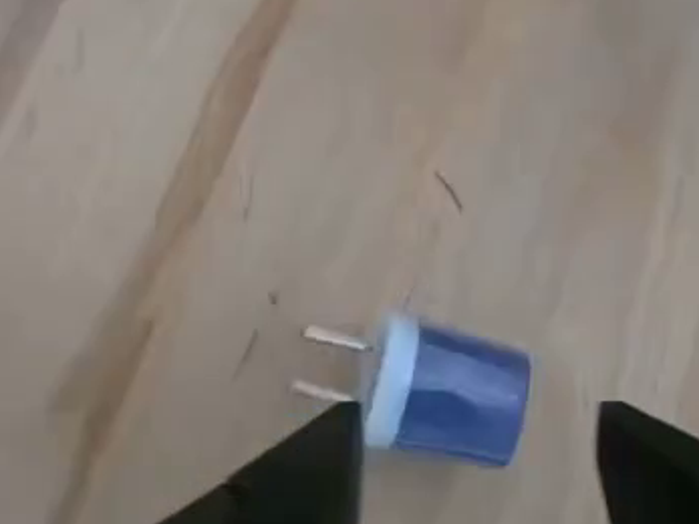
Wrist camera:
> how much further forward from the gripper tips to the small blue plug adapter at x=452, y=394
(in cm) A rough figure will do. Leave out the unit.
3
